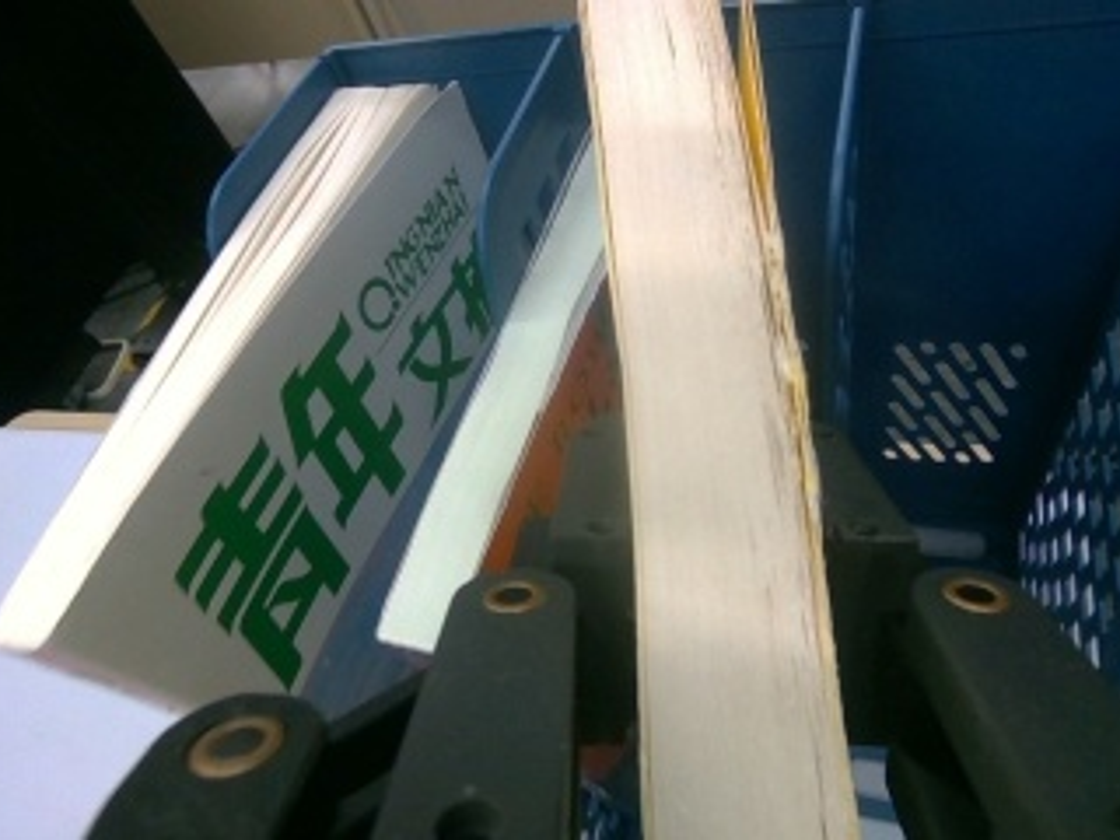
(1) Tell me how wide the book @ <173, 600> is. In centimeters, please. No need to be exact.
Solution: 8
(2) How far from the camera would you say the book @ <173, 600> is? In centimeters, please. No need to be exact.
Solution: 17
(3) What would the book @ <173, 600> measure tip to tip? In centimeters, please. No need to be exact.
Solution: 19
